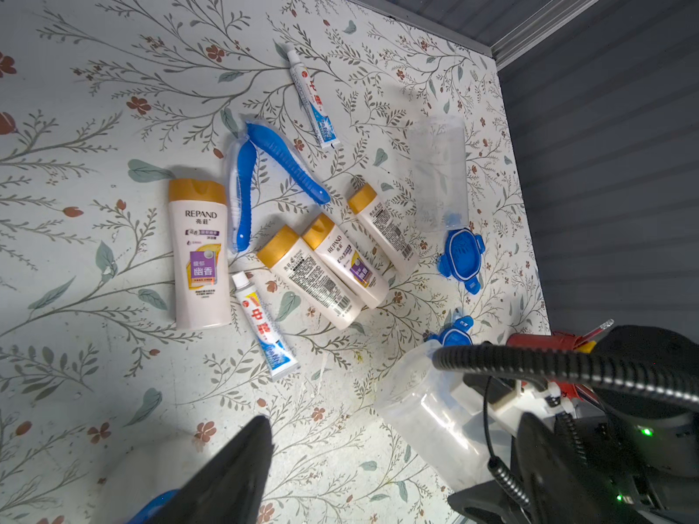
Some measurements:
the white-and-blue toothpaste tube @ (282, 361) lateral displacement from the fingertips: 4.1 inches left.
gripper lateral delta to the blue toothbrush @ (264, 137): 4.9 inches left.
Image vertical correction to aim the jaws at the blue toothbrush @ (264, 137): Up.
